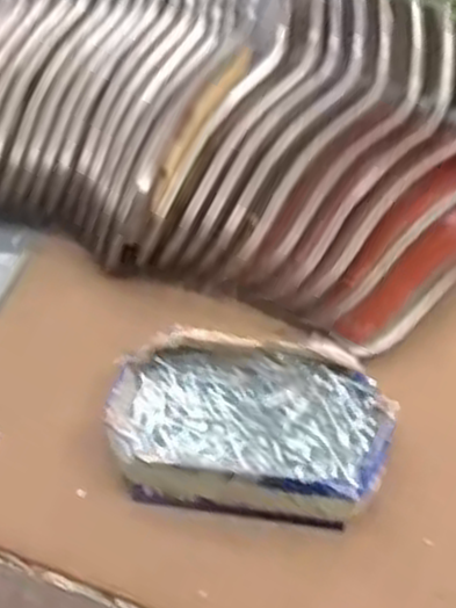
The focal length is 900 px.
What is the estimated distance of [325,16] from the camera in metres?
0.528

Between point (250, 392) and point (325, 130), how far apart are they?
159 mm

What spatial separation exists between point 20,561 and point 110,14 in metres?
0.316

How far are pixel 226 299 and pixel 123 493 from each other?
4.82 inches

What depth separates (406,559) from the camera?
0.419 meters

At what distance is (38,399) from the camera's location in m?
0.453

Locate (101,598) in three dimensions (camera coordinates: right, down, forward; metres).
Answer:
(-0.055, 0.127, 0.404)

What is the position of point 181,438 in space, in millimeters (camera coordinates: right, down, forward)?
(-22, 63, 437)

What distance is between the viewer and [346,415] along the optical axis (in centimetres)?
43.5

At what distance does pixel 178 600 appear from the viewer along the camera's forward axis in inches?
15.99

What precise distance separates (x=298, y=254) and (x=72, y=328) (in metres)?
0.126

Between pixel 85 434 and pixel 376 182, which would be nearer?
pixel 85 434

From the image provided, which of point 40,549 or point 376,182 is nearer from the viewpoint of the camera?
point 40,549

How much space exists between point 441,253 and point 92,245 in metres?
0.195

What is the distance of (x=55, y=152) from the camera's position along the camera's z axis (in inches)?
19.50

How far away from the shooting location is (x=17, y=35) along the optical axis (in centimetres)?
52.6

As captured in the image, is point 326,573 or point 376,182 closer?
point 326,573

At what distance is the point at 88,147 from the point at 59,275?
0.073 m

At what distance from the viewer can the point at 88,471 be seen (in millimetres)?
435

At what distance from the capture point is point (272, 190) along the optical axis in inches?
19.12

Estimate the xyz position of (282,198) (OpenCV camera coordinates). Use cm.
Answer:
(2.9, -5.7, 48.5)
